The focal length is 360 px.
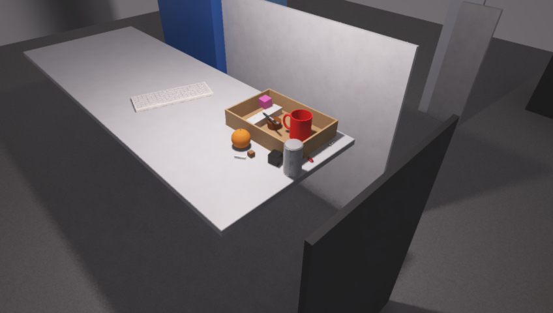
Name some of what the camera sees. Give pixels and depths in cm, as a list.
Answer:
- can (293,157): 118.3 cm
- cube (265,102): 149.4 cm
- keyboard (171,96): 164.5 cm
- mug (298,126): 134.9 cm

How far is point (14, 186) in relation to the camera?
7.744 ft

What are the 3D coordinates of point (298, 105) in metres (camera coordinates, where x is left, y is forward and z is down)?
(-0.093, 1.507, -0.214)

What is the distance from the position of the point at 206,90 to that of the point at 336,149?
0.71 meters

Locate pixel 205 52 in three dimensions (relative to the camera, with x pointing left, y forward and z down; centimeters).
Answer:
(47.8, 240.1, -70.3)

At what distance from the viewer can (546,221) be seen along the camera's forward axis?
2.18 meters

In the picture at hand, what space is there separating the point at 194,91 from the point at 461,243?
169.7cm

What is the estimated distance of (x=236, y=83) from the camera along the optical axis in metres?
1.80

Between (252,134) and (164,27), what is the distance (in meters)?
1.72

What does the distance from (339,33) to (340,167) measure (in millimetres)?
757

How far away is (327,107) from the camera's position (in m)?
1.93

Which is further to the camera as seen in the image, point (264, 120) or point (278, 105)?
point (278, 105)

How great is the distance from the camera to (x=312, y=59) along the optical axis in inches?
72.92

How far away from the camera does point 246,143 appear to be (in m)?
1.34

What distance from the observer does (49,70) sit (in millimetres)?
1891

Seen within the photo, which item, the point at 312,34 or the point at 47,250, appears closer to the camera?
the point at 312,34

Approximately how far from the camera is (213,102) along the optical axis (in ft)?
5.38

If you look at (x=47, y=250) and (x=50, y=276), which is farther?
(x=47, y=250)
